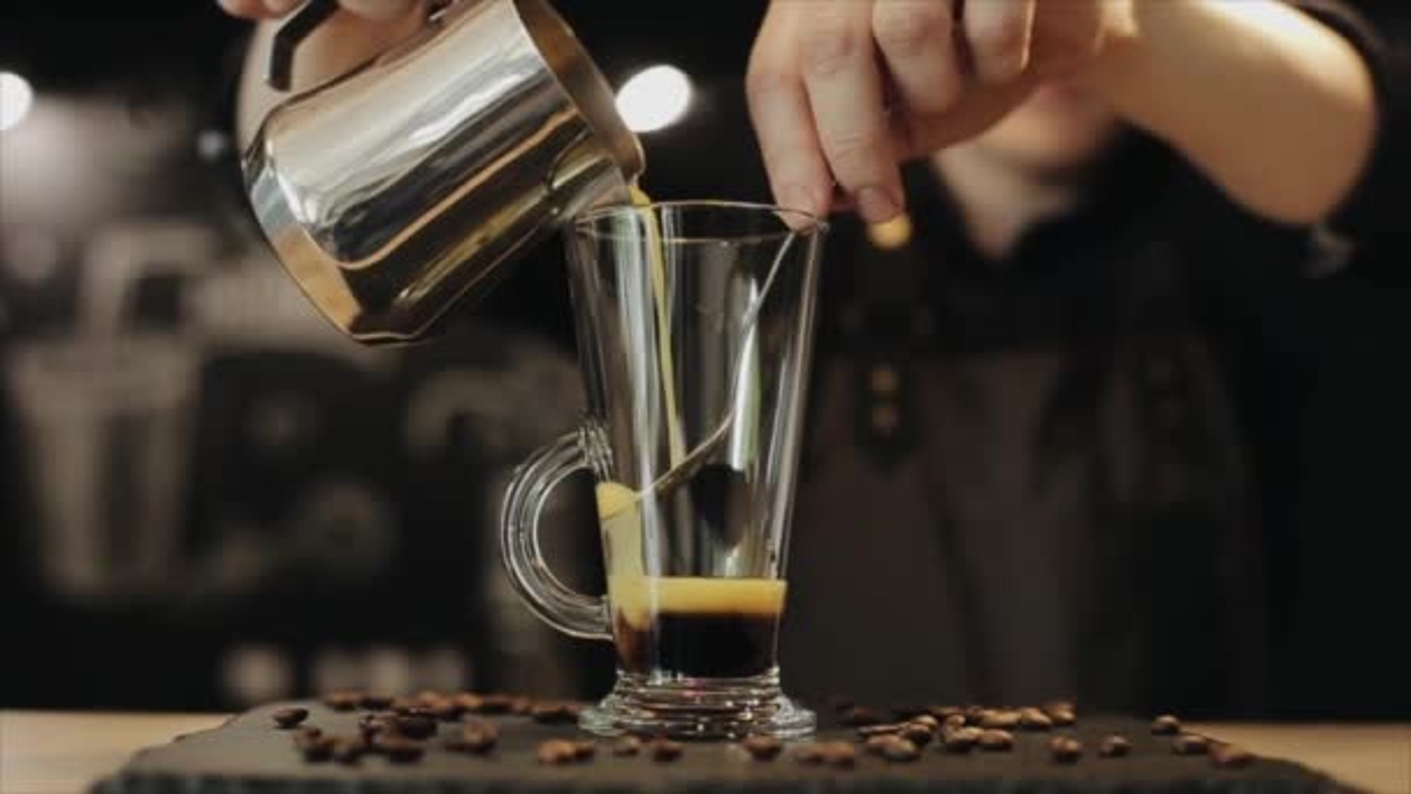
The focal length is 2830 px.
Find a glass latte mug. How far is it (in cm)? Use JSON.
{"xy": [683, 458], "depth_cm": 79.5}
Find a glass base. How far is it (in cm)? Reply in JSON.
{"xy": [699, 709], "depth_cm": 78.9}
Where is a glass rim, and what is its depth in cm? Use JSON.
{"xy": [678, 240], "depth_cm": 79.4}
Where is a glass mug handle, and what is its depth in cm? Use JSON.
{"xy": [530, 553], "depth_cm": 82.6}
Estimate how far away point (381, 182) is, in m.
0.83
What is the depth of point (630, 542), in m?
0.80
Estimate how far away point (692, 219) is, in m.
0.80
